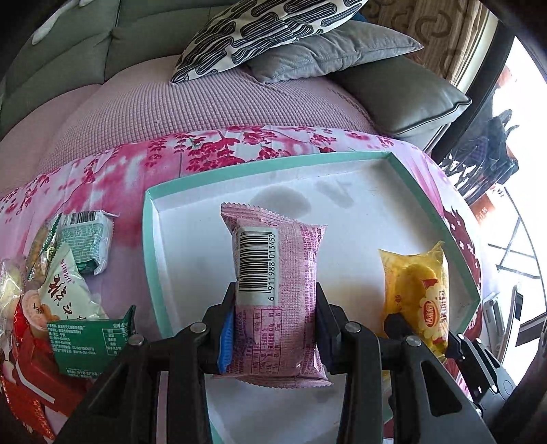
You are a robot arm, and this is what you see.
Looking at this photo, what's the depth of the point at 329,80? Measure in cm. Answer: 38.4
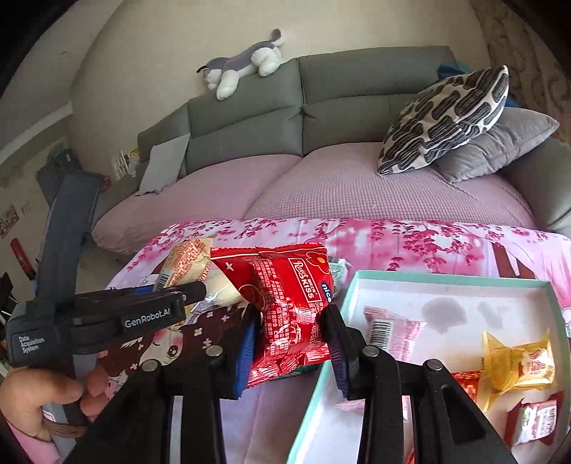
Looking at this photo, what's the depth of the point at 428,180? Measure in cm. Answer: 39.3
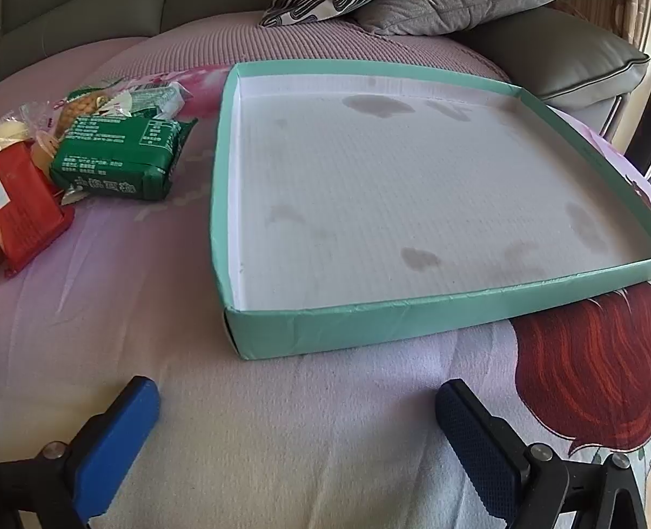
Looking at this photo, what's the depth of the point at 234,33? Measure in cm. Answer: 40.5
